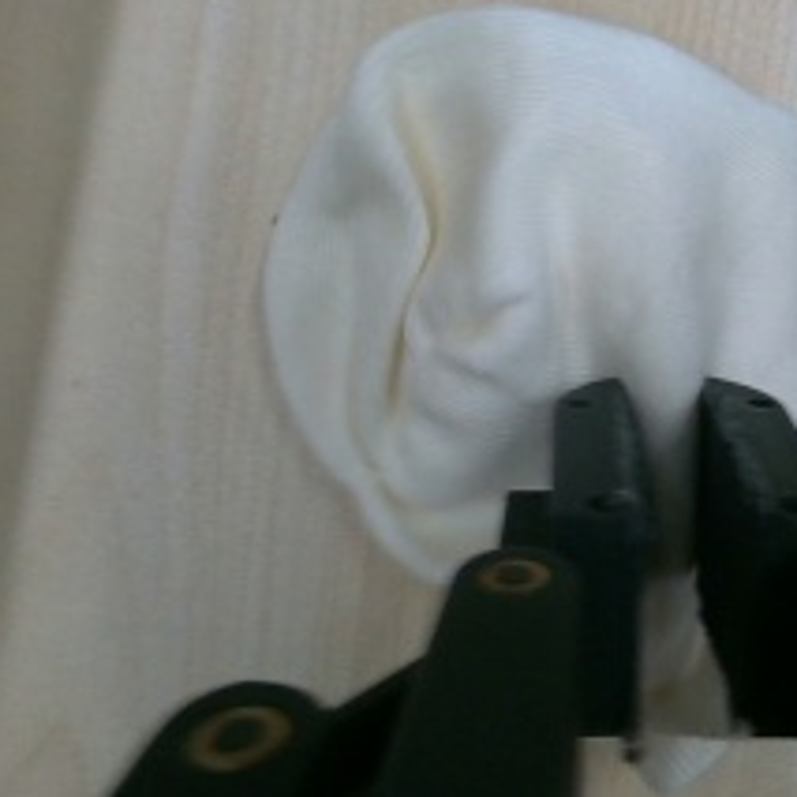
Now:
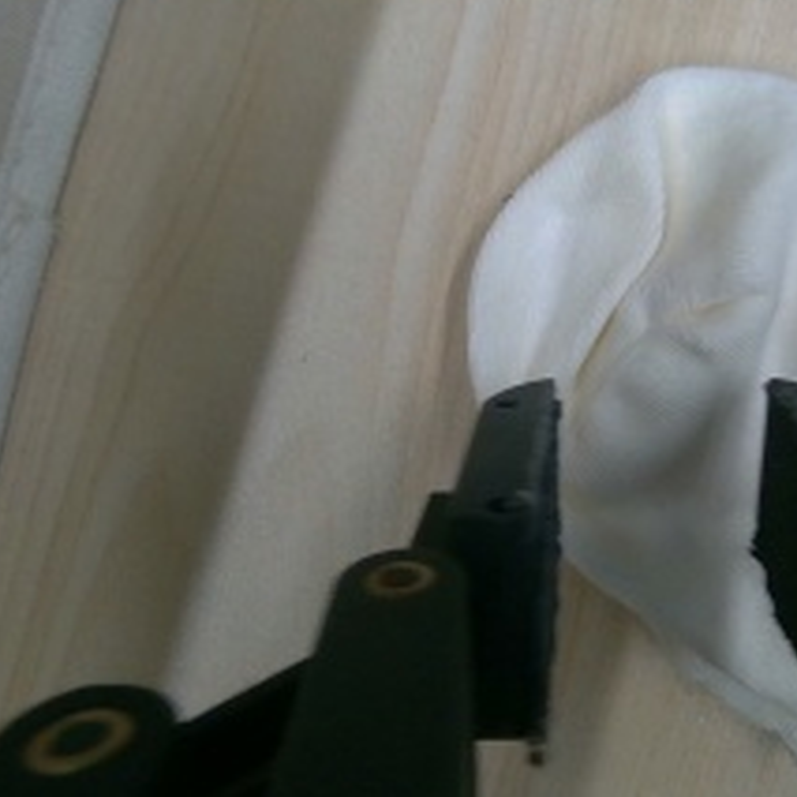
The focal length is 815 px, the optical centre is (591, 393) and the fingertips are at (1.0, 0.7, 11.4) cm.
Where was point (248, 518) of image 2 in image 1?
[41, 559]
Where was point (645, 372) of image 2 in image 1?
[440, 392]
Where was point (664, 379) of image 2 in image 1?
[458, 398]
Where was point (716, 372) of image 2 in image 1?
[502, 384]
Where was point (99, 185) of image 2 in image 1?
out of view
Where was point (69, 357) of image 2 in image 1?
out of view
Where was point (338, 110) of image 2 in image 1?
[84, 122]
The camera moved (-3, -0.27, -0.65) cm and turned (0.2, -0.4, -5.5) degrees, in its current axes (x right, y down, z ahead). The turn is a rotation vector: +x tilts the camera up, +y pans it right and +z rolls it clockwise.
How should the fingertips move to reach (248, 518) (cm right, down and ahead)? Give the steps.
In image 1: (41, 559)
Lens distortion: small
With the camera's turn undone = (41, 559) rotated by (-0.2, 0.4, 5.5) degrees = (35, 508)
Disparity in x = 35 - 248 = -213 px
Pixels from centre = 35 - 591 = -556 px
Depth = (focal length * move right - pixels from centre * move ahead) / disparity = (815 * (-3) - (-556) * (-0.65)) / (-213) = (-2445 - 361.4) / (-213) = -2806.4 / (-213) = 13.2 cm
Right of the camera = (x - centre x) * depth / focal length = (248 - 591) * 13.2 / 815 = -5.6 cm
Down from the camera = (y - centre y) * depth / focal length = (518 - 393) * 13.2 / 815 = 2.0 cm
Offset = (right, down, depth) - fingertips = (-5.6, 2.0, 13.2) - (1.0, 0.7, 11.4) = (-6.6, 1.3, 1.8) cm
Between the fingers? no
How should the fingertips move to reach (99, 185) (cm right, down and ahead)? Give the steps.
In image 1: out of view, so can't triangulate
Depth: about 12.3 cm
Right of the camera = (x - centre x) * depth / focal length = (99 - 591) * 12.3 / 815 = -7.4 cm
Down from the camera = (y - centre y) * depth / focal length = (185 - 393) * 12.3 / 815 = -3.1 cm
Offset = (right, down, depth) - fingertips = (-7.4, -3.1, 12.3) - (1.0, 0.7, 11.4) = (-8.4, -3.8, 0.9) cm
Between the fingers? no
